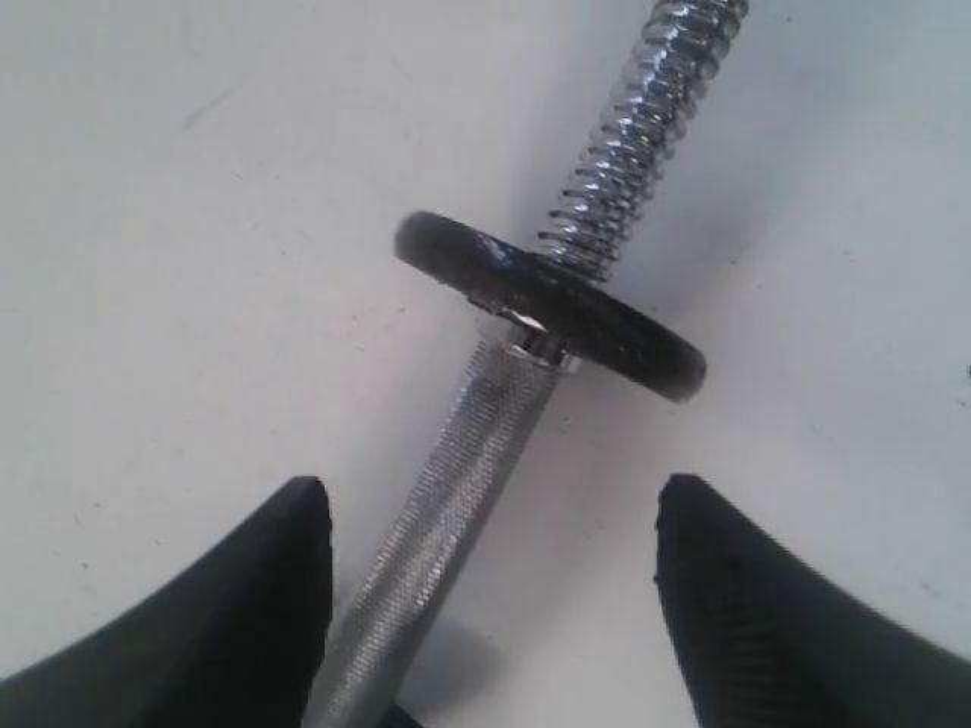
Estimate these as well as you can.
Along its longest axis, the black disc measures eight centimetres.
Of the black disc and the knurled dumbbell bar, the lower depth value goes to the black disc.
